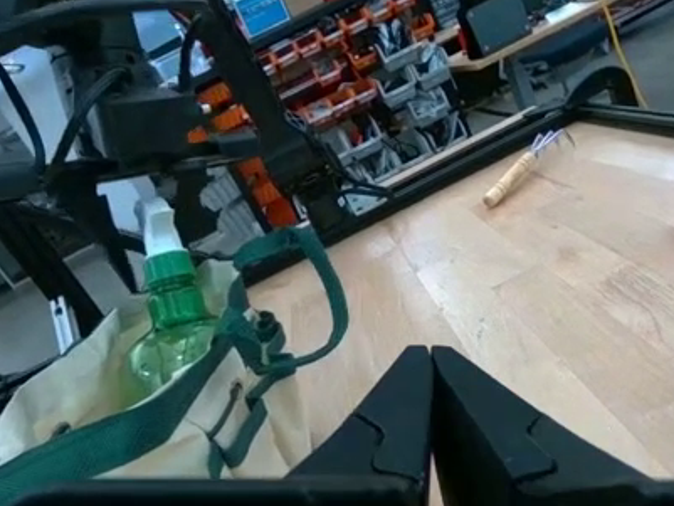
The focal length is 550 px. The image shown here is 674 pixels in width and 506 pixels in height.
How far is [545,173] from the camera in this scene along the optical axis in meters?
0.623

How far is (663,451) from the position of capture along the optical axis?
24.5 cm

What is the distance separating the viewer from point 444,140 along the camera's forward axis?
8.507 ft

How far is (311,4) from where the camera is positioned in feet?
7.832

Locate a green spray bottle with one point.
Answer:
(172,296)

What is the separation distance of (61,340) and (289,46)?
79.00 inches

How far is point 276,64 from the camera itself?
244.4 centimetres

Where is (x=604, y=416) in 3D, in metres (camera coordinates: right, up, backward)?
(0.146, -0.089, -0.280)

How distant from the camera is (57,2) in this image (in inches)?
11.94

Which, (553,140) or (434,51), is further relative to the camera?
(434,51)

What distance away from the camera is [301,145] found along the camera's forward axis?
0.706 m

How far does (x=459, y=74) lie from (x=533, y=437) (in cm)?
304.3

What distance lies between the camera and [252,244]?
0.332 m

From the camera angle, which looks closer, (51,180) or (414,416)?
(414,416)

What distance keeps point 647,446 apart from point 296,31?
2426 millimetres

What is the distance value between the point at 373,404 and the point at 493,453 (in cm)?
2.0

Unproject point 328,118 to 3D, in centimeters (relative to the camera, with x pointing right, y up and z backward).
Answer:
(-3.2, 61.4, -250.6)

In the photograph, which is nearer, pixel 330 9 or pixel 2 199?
pixel 2 199
